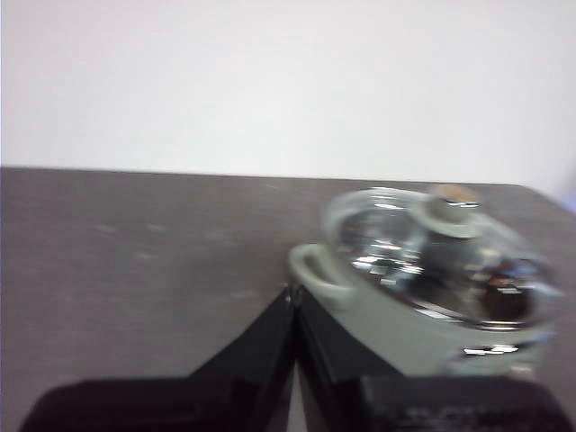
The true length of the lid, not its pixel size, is twenty-two centimetres.
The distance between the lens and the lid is forty-three centimetres.
